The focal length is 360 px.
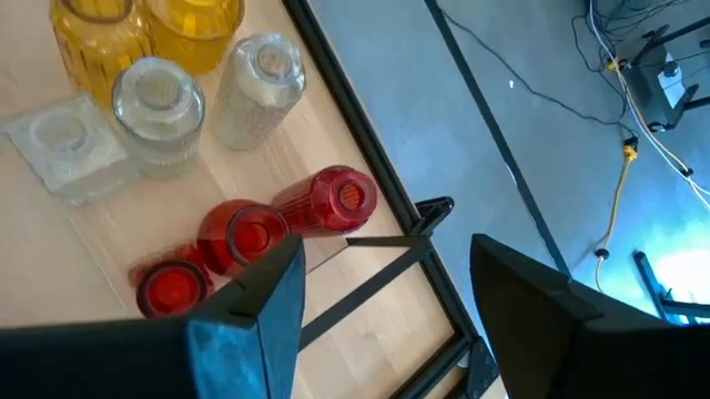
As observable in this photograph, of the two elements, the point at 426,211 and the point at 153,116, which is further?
the point at 426,211

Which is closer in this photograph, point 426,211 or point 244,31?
point 244,31

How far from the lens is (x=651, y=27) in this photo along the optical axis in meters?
2.635

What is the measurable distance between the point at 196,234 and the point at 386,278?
182 millimetres

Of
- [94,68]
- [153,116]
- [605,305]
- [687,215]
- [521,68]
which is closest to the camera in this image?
[605,305]

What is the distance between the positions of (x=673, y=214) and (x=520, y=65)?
1.735m

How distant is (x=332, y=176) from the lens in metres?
0.247

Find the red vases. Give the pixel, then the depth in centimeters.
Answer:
(250, 232), 24.7 centimeters

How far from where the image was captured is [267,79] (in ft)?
0.758

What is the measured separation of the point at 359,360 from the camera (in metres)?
0.420

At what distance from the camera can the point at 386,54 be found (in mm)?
1554

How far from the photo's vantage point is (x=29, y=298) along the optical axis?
0.973 ft

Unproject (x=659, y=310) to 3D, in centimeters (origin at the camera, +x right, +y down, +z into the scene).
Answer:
(199.6, 73.6, 232.4)

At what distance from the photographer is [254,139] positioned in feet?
1.016

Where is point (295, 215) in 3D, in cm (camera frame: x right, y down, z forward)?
(-4.6, 1.3, 28.2)

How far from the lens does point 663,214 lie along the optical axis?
8.230 feet

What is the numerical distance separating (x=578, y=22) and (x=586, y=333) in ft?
9.542

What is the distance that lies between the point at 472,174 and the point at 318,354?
1457 mm
